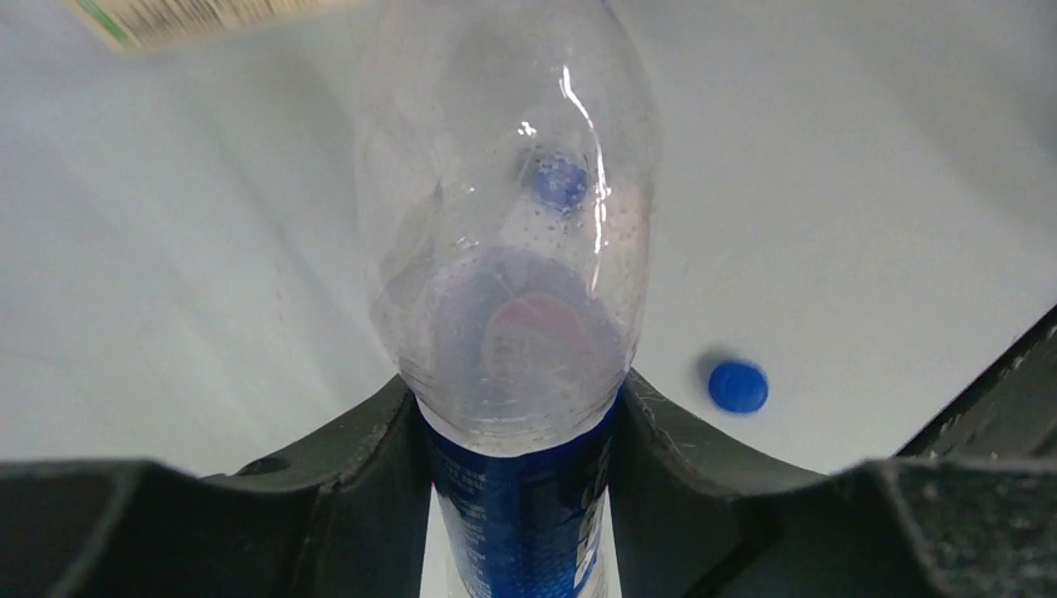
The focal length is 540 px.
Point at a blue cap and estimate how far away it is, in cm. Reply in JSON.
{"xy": [736, 380], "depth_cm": 29.6}
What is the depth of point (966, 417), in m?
0.31
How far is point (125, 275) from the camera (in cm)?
27.3
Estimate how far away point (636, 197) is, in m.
0.31
